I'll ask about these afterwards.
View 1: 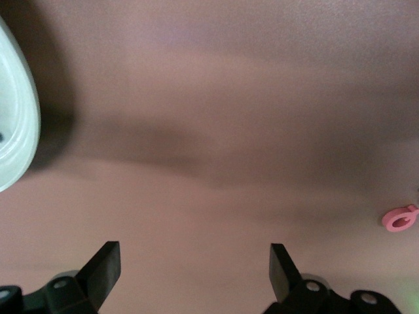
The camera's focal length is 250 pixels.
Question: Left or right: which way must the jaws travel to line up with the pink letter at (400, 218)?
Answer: Right.

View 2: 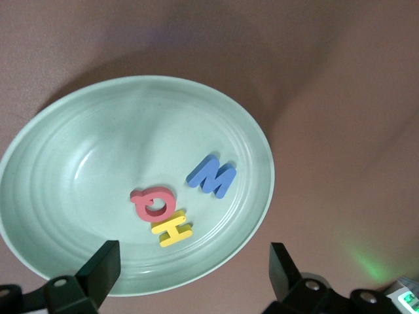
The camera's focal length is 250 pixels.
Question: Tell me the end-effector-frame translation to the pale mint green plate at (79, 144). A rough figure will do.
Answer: 81 millimeters left, 71 millimeters up and 16 millimeters forward.

